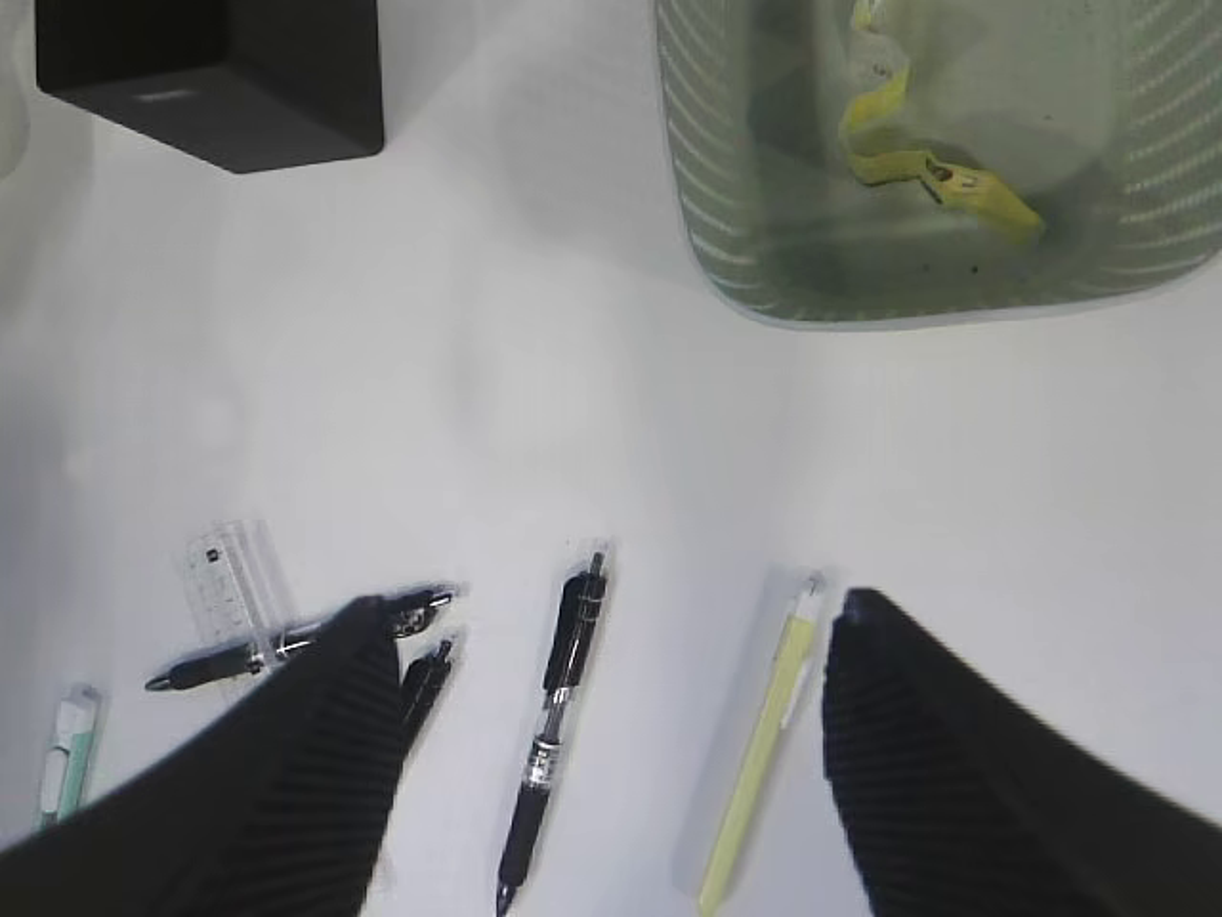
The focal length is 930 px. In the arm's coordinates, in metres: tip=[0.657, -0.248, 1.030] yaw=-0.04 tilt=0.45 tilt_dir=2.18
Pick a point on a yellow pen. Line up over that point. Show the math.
Yellow pen: at (791, 667)
Spot straight below the gripper: (772, 444)
Gap right in the picture ~ 0.009 m
Gap up in the picture ~ -0.079 m
Picture right, in the arm's axes = (cos(yaw), sin(yaw)) = (cos(-0.04), sin(-0.04)) = (0.999, -0.040)
Picture up, in the arm's axes = (-sin(yaw), cos(yaw)) = (0.040, 0.999)
Move = gap right * picture right + gap up * picture up = 0.009 * (0.999, -0.040) + (-0.079) * (0.040, 0.999) = (0.006, -0.079) m
Target = tip + move = (0.657, -0.248) + (0.006, -0.079) = (0.663, -0.327) m
Distance to move = sqrt(0.006**2 + (-0.079)**2) = 0.079 m
Already lined up (within 0.02 m)? 0.079 >= 0.02, so no
